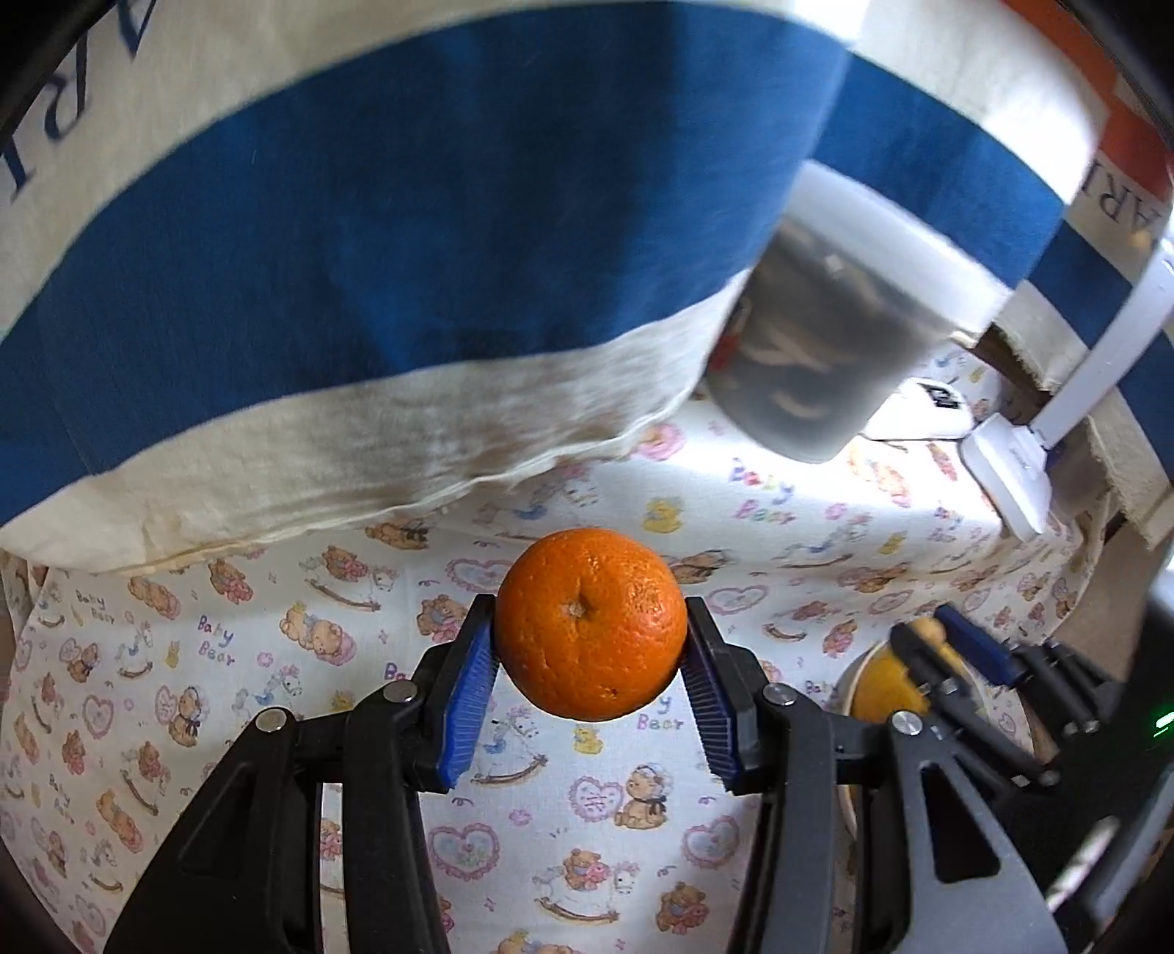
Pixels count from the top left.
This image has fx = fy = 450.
How far is the baby-bear patterned cloth from where the picture was taken, in mm? Roughly is fine. Return JSON. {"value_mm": 179}
How far is the orange at [588, 624] from where the picture was taken, in mm? Roughly is fine. Return JSON. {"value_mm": 95}
Tell me how wide the orange at [588, 624] is. Measure in mm. Roughly is fine. Return JSON. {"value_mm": 44}
What is the direct line distance between the baby-bear patterned cloth at [593, 839] and the orange at [588, 624], in mm? Roughly is fine. Return JSON. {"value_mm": 171}
